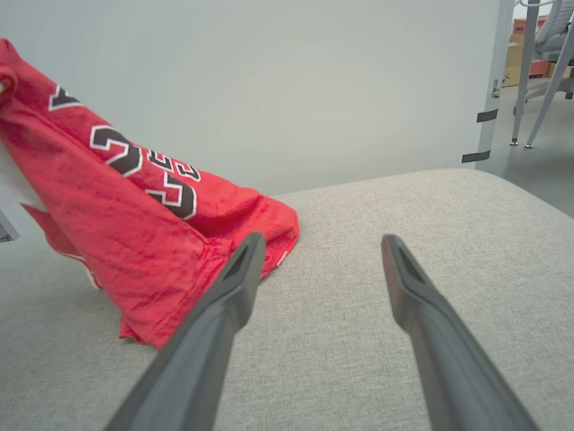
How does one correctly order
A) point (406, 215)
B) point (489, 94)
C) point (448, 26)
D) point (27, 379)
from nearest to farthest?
point (27, 379) → point (406, 215) → point (448, 26) → point (489, 94)

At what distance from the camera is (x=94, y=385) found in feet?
0.750

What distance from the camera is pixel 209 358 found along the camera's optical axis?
0.066 m

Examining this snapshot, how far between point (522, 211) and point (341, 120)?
394mm

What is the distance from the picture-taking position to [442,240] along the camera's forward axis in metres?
0.299

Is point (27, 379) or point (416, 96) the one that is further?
point (416, 96)

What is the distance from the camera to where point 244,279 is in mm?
86

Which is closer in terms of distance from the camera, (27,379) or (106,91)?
(27,379)

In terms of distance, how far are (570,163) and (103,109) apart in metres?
1.804

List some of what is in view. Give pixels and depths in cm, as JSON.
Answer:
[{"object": "garment", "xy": [128, 222], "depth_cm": 24.4}]

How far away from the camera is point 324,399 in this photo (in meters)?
0.190

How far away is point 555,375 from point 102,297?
0.391 meters

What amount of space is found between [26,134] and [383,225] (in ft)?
1.086

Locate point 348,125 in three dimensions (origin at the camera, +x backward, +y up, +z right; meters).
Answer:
(-0.630, 0.196, 0.134)

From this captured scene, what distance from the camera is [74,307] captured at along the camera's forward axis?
1.010ft

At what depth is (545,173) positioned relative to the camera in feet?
3.951

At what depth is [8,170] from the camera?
0.228 m

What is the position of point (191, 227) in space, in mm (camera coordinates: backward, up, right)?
(-291, -11, -91)
